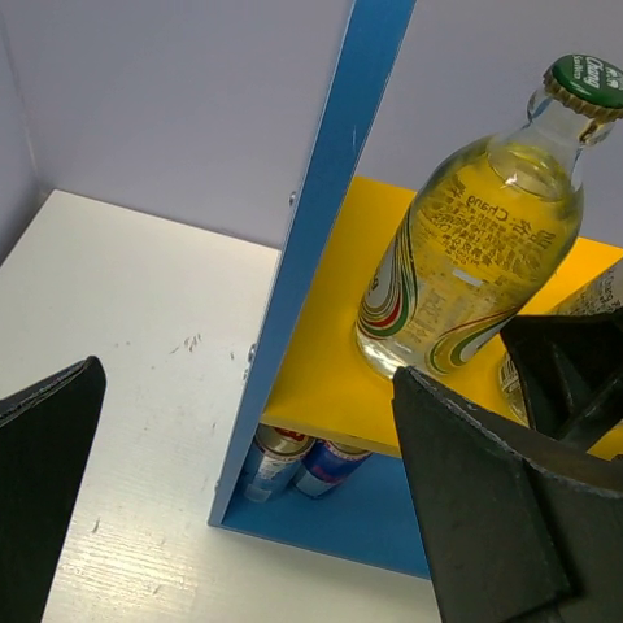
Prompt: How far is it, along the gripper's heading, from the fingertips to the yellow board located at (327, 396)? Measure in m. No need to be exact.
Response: 0.06 m

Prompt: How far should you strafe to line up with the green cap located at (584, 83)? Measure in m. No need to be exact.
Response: right by 0.10 m

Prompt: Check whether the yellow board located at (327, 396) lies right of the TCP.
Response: yes

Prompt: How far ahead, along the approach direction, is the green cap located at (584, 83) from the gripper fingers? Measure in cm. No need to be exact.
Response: 7 cm

